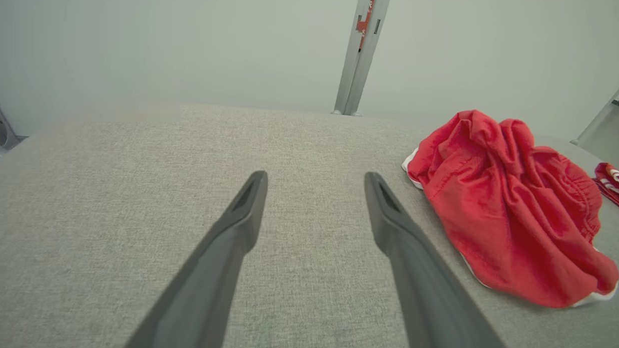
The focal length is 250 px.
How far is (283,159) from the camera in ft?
0.98

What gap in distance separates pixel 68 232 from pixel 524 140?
1.296 feet

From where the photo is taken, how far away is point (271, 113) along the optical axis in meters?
0.41

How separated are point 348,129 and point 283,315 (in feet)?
0.96

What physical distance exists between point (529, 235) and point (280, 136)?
0.28 metres

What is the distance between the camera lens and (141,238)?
0.649 feet

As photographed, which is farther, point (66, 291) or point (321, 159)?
point (321, 159)

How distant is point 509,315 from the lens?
0.20 meters

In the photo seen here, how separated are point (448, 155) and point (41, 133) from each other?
1.636 feet

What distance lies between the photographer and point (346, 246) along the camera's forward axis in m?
0.22

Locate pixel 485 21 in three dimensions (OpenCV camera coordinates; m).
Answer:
(0.474, -0.410, 0.628)

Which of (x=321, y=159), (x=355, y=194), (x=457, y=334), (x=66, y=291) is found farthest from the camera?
(x=321, y=159)

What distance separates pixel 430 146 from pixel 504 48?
66.7cm

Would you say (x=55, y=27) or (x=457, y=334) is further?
(x=55, y=27)

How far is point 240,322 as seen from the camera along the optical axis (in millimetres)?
167

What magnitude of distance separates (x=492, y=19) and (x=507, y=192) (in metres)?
0.68

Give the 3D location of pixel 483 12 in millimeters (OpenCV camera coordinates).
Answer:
(457, -425, 613)

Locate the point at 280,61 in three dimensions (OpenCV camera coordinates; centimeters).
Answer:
(-7.8, -30.2, 64.2)

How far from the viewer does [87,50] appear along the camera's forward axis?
0.57 metres

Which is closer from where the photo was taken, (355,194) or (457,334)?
(457,334)

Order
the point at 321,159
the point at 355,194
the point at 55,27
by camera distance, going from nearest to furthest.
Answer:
the point at 355,194, the point at 321,159, the point at 55,27

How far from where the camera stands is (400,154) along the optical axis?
0.35 meters

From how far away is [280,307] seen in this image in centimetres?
17.7
